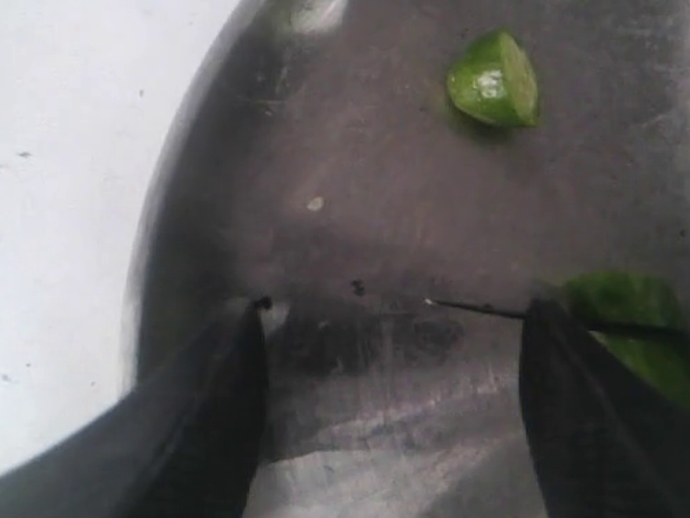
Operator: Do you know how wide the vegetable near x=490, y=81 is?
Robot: roughly 2.0 centimeters
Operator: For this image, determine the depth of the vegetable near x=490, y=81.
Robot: Its depth is about 14.9 centimeters.
